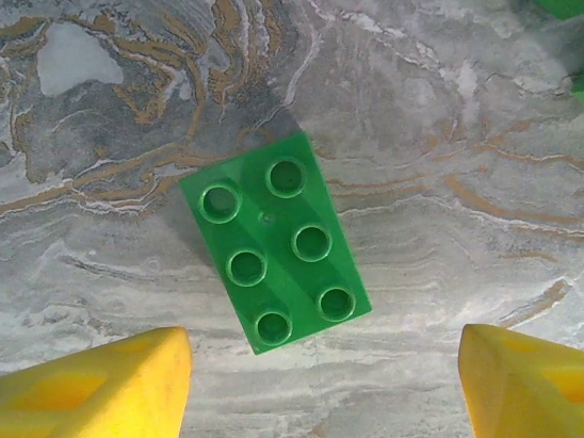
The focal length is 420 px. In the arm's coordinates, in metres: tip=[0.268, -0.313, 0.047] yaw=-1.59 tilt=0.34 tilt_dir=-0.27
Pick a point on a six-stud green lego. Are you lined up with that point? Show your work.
Six-stud green lego: pixel (275, 243)
Going straight down, the gripper lands at: (319, 330)
Gap right in the image ≈ -0.010 m
Gap up in the image ≈ 0.022 m
Image right, in the arm's axes = (cos(yaw), sin(yaw)) = (cos(-1.59), sin(-1.59)) = (-0.019, -1.000)
Image up, in the arm's axes = (-sin(yaw), cos(yaw)) = (1.000, -0.019)
Move = gap right × image right + gap up × image up = -0.010 × (-0.019, -1.000) + 0.022 × (1.000, -0.019) = (0.022, 0.010) m
New position = tip + move = (0.268, -0.313) + (0.022, 0.010) = (0.290, -0.303) m
Distance to move = √(0.022² + 0.010²) = 0.024 m
Lined up (within 0.02 m)? 0.024 ≥ 0.02, so no
